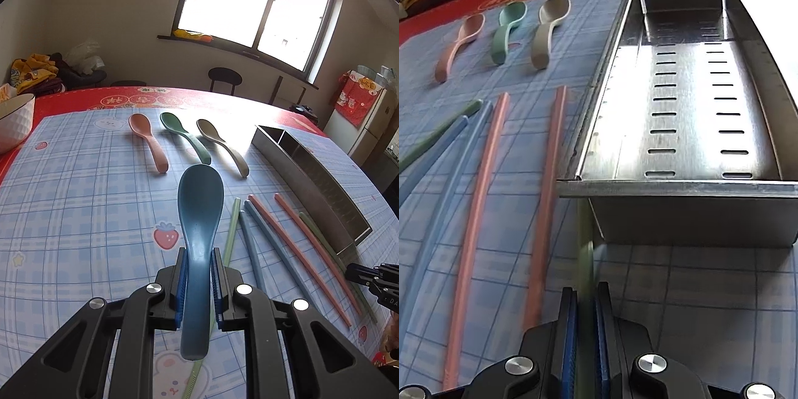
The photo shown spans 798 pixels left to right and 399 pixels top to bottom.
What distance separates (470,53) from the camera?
1.137 ft

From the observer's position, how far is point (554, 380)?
7.4 cm

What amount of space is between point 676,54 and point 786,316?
20.1 centimetres

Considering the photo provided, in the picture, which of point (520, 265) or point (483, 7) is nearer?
point (520, 265)

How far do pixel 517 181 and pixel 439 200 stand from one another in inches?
1.90

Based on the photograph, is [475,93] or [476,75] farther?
[476,75]

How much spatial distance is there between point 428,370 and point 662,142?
160mm

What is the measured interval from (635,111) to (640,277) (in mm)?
109

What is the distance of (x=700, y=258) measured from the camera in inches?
5.16

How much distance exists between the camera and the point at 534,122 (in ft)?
0.72

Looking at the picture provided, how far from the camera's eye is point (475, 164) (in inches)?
8.00

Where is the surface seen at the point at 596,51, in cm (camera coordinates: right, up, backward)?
(-0.1, 12.4, -26.9)

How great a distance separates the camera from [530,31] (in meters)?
0.34

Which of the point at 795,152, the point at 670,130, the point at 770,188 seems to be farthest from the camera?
the point at 670,130

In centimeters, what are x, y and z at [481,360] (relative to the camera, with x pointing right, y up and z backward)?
(-4.6, -6.4, -12.1)

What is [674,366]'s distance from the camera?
75 millimetres

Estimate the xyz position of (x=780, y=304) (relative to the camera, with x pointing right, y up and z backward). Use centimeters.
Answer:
(6.8, -3.8, -11.1)

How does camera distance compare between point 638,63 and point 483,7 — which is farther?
point 483,7

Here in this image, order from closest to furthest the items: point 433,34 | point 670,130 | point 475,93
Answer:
point 670,130, point 475,93, point 433,34

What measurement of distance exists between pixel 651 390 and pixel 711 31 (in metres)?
0.28

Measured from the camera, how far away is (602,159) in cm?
14.6

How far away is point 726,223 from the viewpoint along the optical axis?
0.12 metres

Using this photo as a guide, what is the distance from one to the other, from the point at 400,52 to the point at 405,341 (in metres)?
0.53
